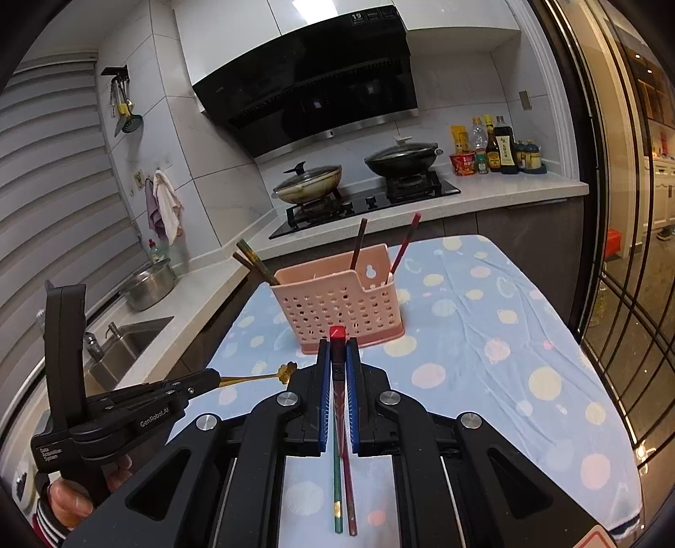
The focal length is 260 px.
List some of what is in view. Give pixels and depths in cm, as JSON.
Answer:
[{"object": "dark red chopstick", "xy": [349, 493], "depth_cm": 21.7}]

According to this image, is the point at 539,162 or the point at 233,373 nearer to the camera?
the point at 233,373

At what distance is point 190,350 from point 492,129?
1.42 m

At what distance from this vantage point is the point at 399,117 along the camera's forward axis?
1.06m

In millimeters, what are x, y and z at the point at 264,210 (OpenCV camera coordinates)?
(-406, -396, 1341)

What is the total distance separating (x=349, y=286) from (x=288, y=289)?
9.0cm

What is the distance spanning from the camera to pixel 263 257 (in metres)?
0.94

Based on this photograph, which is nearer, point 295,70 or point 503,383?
point 503,383

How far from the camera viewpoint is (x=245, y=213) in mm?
1167

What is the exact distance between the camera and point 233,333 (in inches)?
22.83

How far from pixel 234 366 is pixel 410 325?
347 millimetres

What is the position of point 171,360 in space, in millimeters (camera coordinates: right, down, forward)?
(-387, 178, 493)

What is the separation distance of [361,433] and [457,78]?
1525 millimetres

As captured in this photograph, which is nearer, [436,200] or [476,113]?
[436,200]

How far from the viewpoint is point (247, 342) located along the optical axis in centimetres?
53.3

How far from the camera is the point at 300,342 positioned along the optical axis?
1.470 feet

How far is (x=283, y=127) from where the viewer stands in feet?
3.60

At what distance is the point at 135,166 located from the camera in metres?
0.81
